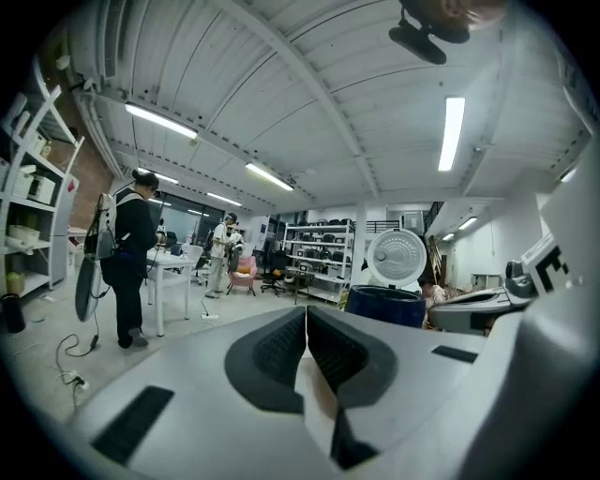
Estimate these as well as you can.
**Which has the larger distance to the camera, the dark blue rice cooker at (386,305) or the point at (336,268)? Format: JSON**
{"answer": "point at (336,268)"}

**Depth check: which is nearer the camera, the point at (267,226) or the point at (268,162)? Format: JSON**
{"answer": "point at (268,162)"}

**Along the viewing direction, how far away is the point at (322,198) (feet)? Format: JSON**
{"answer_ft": 13.8}

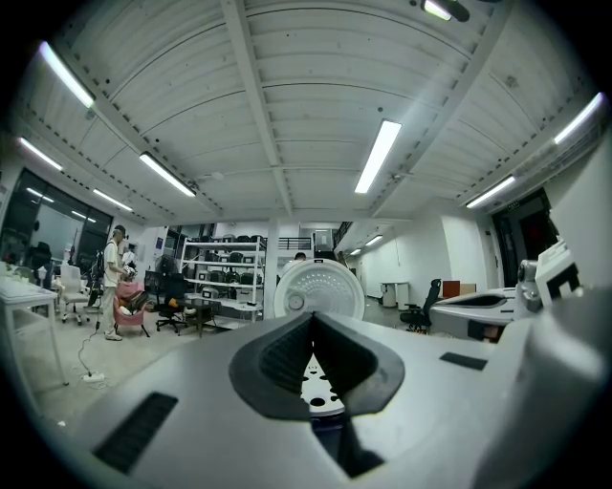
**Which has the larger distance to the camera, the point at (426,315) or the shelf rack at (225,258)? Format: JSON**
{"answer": "shelf rack at (225,258)"}

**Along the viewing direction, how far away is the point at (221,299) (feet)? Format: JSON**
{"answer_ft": 8.8}

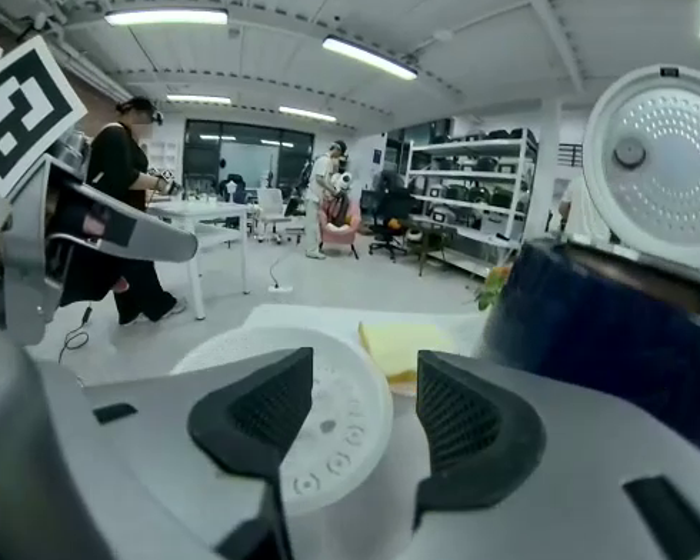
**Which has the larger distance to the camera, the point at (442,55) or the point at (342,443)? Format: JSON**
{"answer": "point at (442,55)"}

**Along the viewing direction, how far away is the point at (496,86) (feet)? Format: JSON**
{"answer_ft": 6.3}

